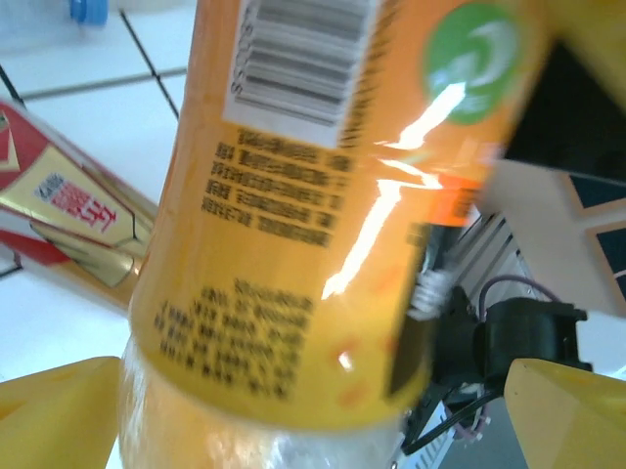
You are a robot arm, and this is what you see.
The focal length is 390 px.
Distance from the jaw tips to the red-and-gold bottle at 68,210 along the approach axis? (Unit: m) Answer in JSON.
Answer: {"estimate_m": 0.109}
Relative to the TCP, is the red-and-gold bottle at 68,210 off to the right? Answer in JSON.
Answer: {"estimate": false}
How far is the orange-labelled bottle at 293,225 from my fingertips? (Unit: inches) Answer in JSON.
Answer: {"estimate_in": 2.0}
